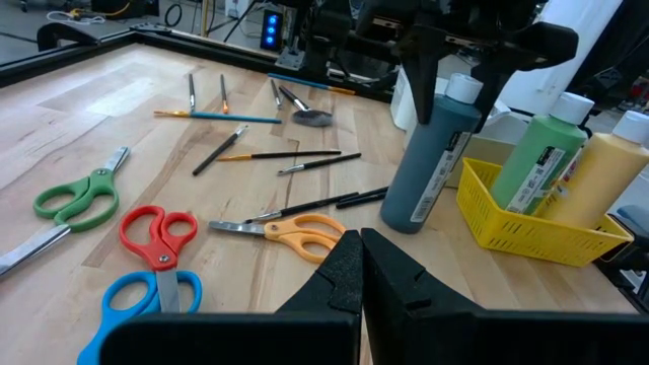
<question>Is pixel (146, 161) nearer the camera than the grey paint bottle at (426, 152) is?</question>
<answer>nope</answer>
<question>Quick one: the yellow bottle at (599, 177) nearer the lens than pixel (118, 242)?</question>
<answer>nope</answer>
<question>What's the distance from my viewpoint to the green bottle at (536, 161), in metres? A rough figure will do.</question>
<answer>0.31</answer>
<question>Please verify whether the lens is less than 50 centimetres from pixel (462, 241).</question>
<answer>yep</answer>
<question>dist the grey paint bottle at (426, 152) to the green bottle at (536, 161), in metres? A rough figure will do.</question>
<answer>0.11</answer>
